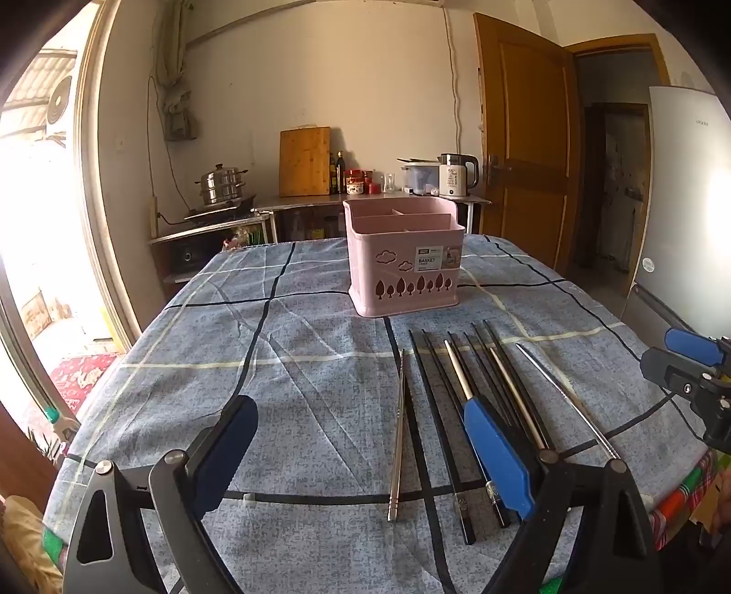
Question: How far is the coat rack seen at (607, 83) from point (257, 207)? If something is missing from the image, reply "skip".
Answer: skip

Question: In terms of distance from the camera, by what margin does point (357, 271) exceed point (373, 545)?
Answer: 224 mm

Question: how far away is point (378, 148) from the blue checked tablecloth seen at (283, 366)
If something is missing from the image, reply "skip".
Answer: 1668 mm

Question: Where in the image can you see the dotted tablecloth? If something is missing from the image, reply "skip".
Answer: skip

